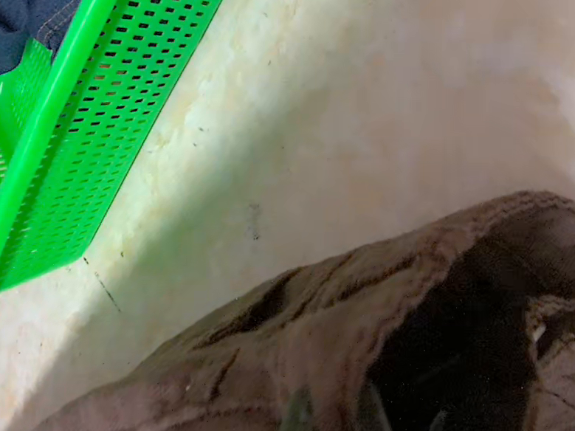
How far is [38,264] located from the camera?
37.1 cm

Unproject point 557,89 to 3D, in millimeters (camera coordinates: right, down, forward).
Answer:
(109, -47, 187)

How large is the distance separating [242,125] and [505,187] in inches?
6.25

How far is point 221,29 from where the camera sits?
30.6 cm

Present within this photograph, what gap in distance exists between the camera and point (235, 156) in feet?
1.002

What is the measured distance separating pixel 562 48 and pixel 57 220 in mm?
312

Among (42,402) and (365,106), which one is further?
(42,402)

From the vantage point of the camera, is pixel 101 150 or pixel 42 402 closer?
pixel 101 150

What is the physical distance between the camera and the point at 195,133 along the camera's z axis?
1.076ft

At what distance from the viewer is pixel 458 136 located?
0.215 m

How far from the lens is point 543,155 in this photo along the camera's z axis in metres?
0.193

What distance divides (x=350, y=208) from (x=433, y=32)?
0.296 feet

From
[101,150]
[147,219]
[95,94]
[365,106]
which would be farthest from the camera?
[147,219]

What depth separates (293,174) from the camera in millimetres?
277

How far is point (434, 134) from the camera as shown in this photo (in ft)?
0.727

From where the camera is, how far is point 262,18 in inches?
11.18

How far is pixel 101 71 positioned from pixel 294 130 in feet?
0.352

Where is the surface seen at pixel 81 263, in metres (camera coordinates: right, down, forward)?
(-0.164, 0.032, 0.425)

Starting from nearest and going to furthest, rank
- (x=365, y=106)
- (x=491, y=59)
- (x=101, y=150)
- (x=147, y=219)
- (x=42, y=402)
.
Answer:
1. (x=491, y=59)
2. (x=365, y=106)
3. (x=101, y=150)
4. (x=147, y=219)
5. (x=42, y=402)

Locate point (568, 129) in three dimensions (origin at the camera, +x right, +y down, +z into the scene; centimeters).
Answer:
(11.2, -3.2, 18.6)

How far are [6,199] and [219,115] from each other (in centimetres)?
12.3

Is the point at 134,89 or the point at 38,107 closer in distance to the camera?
the point at 38,107
